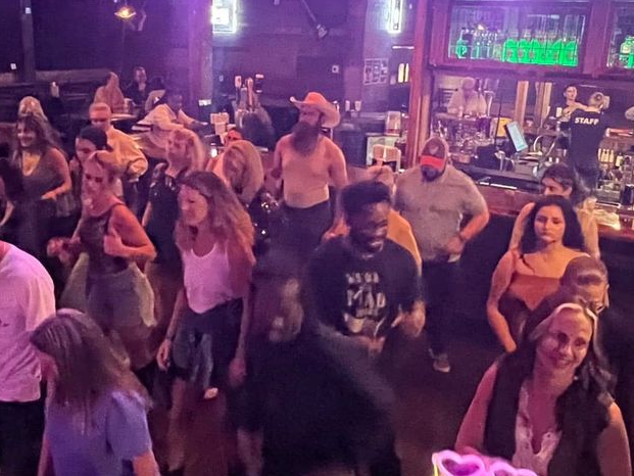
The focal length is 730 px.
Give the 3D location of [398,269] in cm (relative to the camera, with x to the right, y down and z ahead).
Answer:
(33, 13, 299)

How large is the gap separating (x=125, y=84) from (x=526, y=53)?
681 centimetres

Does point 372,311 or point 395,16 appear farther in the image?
point 395,16

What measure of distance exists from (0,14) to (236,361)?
9276 millimetres

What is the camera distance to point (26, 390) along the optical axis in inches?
105

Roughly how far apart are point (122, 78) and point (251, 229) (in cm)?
860

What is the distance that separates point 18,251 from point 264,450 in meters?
1.19

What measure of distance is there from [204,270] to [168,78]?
6.84 meters

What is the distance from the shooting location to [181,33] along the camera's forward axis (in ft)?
32.8

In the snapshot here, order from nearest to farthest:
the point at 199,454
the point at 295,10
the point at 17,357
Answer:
the point at 17,357 < the point at 199,454 < the point at 295,10

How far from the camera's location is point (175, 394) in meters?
3.41

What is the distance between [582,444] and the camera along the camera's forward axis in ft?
7.84

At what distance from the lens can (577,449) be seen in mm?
2394

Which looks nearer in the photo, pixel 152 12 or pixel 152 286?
pixel 152 286

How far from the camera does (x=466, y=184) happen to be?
3.95 meters

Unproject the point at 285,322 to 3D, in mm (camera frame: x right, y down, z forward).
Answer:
(-125, 324, 2804)

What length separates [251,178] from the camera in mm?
3846

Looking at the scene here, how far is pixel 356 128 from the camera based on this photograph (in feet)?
19.7

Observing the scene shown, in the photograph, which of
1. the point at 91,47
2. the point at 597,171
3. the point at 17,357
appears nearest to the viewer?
the point at 17,357

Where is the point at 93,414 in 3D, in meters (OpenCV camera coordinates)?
(-0.74, 0.58, 2.40)

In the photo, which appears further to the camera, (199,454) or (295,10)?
(295,10)

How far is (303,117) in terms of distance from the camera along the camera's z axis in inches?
155

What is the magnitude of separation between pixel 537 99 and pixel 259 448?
5285 millimetres
